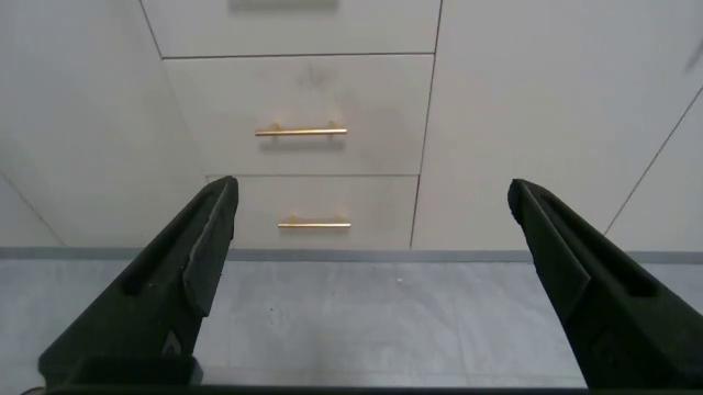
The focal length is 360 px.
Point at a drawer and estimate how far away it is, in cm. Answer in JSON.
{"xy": [363, 92], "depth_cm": 56.9}
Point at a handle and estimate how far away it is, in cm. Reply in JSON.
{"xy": [333, 131], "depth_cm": 60.5}
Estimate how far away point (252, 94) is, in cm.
57.2
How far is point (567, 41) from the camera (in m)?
0.512
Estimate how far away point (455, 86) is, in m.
0.561
